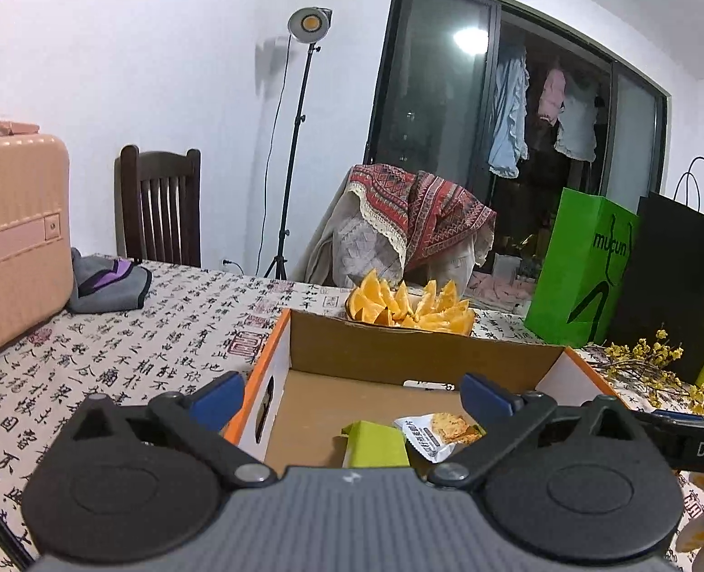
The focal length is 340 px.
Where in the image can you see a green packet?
[376,444]

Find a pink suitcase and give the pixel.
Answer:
[24,233]

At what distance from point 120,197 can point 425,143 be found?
1.65m

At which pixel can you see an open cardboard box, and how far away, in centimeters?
(401,355), 34.1 centimeters

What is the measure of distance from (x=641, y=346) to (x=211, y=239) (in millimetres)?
1429

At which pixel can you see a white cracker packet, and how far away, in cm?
(440,435), 26.1 cm

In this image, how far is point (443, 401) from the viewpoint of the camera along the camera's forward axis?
1.097 feet

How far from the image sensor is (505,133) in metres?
2.17

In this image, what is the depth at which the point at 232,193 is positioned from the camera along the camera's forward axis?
1459 mm

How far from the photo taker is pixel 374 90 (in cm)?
161.6

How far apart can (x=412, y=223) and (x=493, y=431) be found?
1014 millimetres

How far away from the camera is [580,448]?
56mm

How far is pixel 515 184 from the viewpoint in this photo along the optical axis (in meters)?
2.67

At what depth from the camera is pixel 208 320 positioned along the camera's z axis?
41.8cm

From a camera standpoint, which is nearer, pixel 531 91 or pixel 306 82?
pixel 306 82

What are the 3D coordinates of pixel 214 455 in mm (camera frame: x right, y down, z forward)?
(-30, 37, 64)

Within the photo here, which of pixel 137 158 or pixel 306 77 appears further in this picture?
pixel 306 77

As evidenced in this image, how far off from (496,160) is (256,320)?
7.807ft

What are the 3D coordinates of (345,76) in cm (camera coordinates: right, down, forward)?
(-3.5, -109.6, 153.8)

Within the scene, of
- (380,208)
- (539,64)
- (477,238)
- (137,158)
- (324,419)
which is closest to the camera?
(324,419)

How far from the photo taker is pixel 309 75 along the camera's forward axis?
1.48 meters
